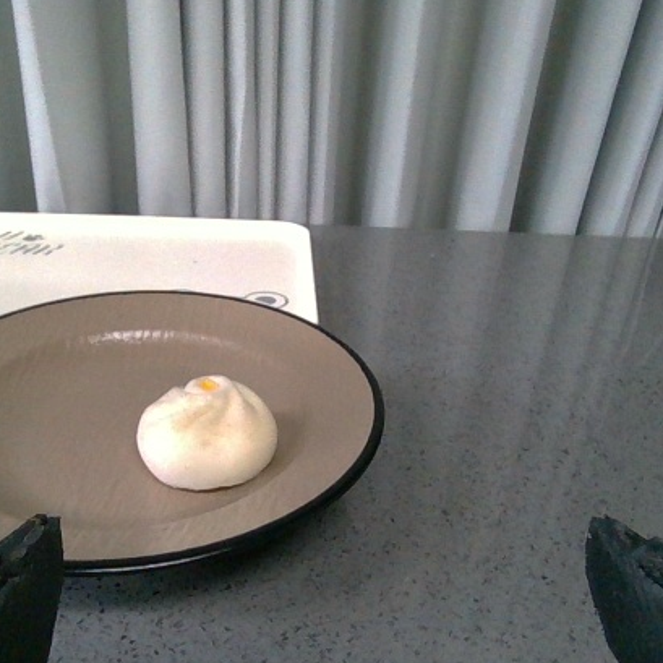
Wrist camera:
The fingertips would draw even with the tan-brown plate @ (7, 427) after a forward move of 177mm.
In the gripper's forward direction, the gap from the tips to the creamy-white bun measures 136mm.
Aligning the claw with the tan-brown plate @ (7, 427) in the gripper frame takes 127mm to the left and 97mm down.
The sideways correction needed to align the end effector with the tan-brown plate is 127mm to the left.
